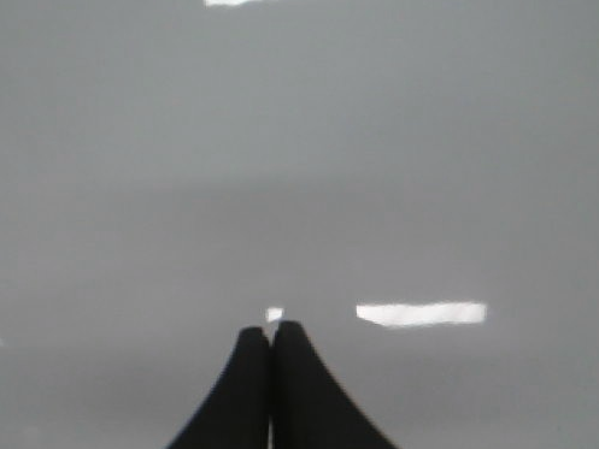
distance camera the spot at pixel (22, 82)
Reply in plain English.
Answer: The image puts the spot at pixel (22, 82) at a depth of 9.9 inches.
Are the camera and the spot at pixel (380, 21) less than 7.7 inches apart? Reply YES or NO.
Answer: NO
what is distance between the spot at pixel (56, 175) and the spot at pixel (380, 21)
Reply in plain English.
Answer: The distance separating the spot at pixel (56, 175) and the spot at pixel (380, 21) is roughly 6.0 inches.
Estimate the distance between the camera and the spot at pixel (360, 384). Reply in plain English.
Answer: The range from the camera to the spot at pixel (360, 384) is 9.5 inches.
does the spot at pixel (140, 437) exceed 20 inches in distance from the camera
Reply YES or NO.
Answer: NO
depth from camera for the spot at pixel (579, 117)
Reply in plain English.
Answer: The spot at pixel (579, 117) sits 9.5 inches from the camera.
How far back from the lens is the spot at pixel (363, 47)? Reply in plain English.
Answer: The z-distance from the camera to the spot at pixel (363, 47) is 9.7 inches.
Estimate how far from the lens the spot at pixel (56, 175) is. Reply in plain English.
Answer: Seen from the camera, the spot at pixel (56, 175) lies at a depth of 9.7 inches.
